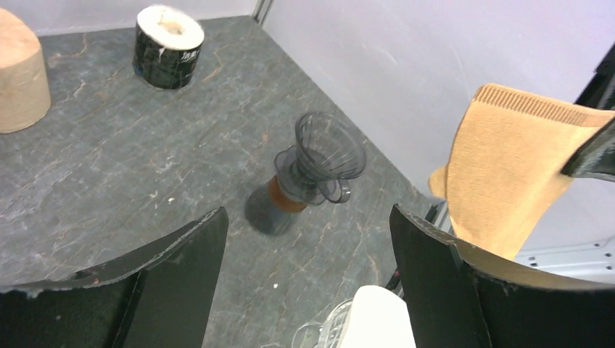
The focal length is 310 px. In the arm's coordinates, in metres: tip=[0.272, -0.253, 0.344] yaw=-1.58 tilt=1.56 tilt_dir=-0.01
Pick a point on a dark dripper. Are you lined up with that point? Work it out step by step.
Dark dripper: pixel (328, 148)
Spot straight below the gripper: (185, 343)
Offset right in the image ≈ 0.103 m
Offset up in the image ≈ 0.215 m
Image right, in the arm's axes = (cos(yaw), sin(yaw)) = (cos(-1.58), sin(-1.58)) = (-0.009, -1.000)
Image up, in the arm's axes = (-sin(yaw), cos(yaw)) = (1.000, -0.009)
Move = offset right × image right + offset up × image up = 0.103 × (-0.009, -1.000) + 0.215 × (1.000, -0.009) = (0.214, -0.105) m
Target = tip + move = (0.272, -0.253) + (0.214, -0.105) = (0.486, -0.358) m
Distance to move = √(0.214² + (-0.105)²) = 0.238 m
Lined up (within 0.02 m)? 0.238 ≥ 0.02, so no
